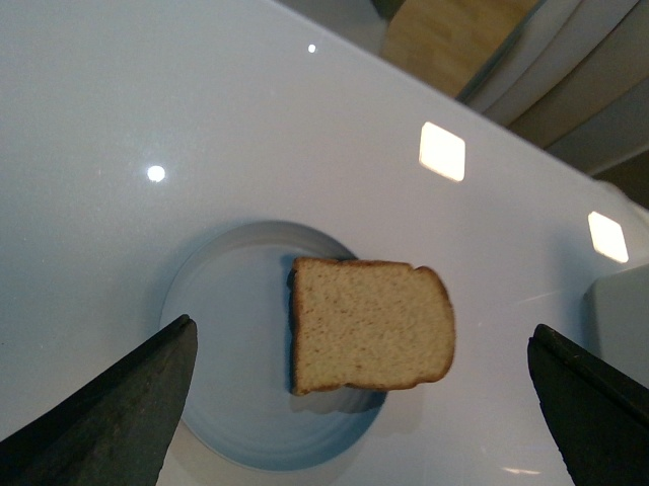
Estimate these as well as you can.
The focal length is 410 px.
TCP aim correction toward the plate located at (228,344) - left 8.5 cm, then down 15.9 cm
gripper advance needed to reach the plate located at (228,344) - 16.4 cm
